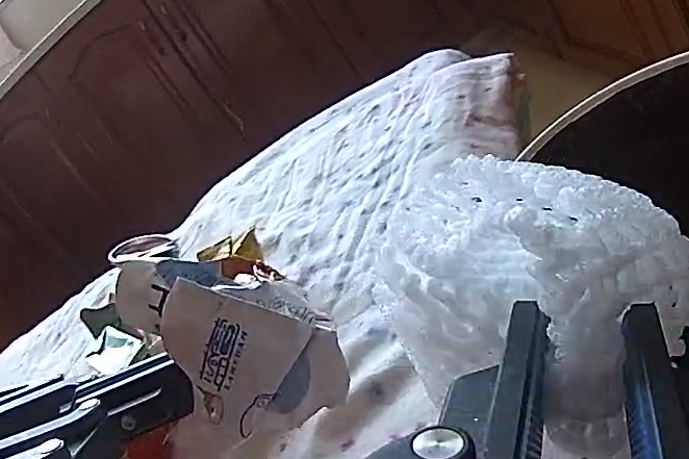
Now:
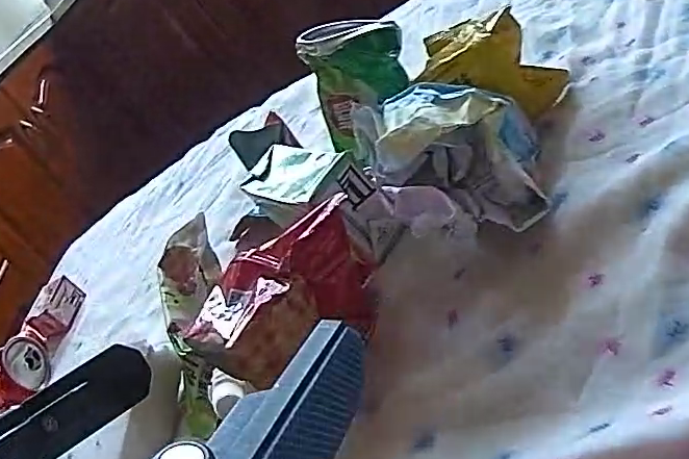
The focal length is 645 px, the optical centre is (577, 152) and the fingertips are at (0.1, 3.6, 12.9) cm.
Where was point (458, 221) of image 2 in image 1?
[205, 401]
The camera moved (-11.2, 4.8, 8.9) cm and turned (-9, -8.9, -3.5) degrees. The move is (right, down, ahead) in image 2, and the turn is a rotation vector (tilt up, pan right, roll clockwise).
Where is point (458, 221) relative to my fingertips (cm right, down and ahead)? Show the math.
In image 1: (205, 401)
Lens distortion: too large to triangulate
Depth by eye: about 23.4 cm
Right of the camera = (x - centre x) * depth / focal length = (458 - 577) * 23.4 / 645 = -4.3 cm
Down from the camera = (y - centre y) * depth / focal length = (221 - 152) * 23.4 / 645 = 2.5 cm
Offset = (right, down, depth) - fingertips = (-4.3, 2.5, 23.4) - (0.1, 3.6, 12.9) = (-4.4, -1.1, 10.5) cm
Between the fingers? no
